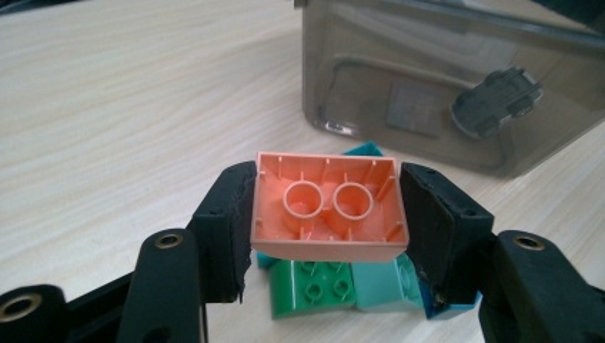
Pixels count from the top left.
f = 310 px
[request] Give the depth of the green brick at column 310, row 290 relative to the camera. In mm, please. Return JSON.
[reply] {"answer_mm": 177}
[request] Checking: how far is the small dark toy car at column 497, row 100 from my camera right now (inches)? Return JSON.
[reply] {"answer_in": 7.8}
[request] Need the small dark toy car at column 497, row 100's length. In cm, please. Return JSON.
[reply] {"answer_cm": 5.4}
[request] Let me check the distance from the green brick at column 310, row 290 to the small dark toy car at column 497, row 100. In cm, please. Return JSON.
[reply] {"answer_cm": 16.7}
